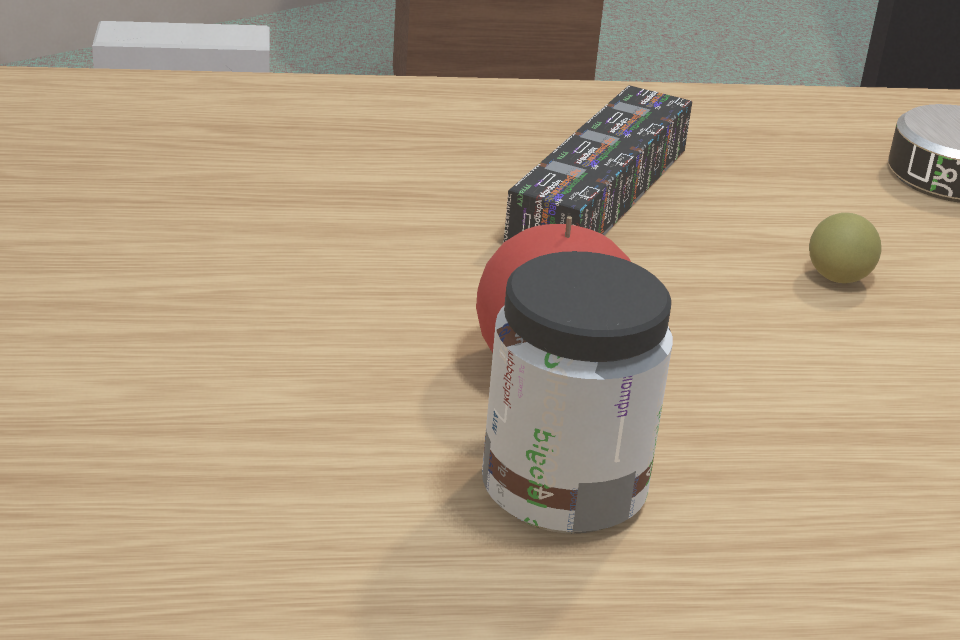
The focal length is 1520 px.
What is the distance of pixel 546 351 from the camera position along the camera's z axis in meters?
0.609

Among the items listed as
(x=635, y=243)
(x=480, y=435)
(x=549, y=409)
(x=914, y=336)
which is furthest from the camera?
(x=635, y=243)

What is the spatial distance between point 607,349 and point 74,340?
0.966 feet

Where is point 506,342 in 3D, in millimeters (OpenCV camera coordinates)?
(11, 9, 622)

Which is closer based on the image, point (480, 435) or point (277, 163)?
point (480, 435)

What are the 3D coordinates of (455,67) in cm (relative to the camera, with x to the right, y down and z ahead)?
(-4.5, -46.7, 280.9)

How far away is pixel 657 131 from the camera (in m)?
0.935

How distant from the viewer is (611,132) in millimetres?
929

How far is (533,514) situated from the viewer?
64.5 centimetres

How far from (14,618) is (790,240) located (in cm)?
51.0

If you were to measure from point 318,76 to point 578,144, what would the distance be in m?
0.241

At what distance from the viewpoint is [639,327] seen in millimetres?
604

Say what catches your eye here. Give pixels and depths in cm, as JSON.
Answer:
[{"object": "ball", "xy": [845, 247], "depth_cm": 83.8}, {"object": "jar", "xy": [576, 391], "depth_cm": 60.9}]

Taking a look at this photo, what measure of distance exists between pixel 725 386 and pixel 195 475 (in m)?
0.268

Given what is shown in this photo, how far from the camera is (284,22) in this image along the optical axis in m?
3.303

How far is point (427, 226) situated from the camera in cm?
88.5

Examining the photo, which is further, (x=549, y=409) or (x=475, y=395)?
(x=475, y=395)

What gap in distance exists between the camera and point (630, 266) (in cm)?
64.6
